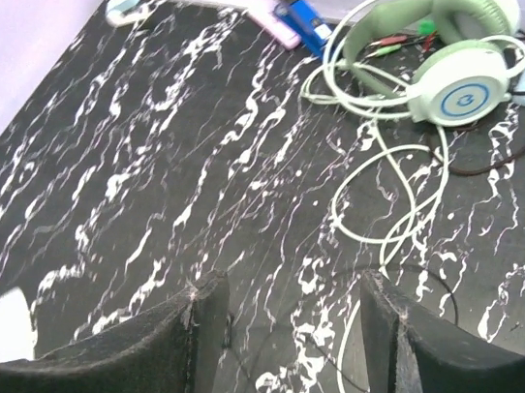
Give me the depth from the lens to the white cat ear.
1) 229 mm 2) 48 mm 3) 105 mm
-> 1) 229 mm
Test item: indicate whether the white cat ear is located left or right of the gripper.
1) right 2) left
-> 2) left
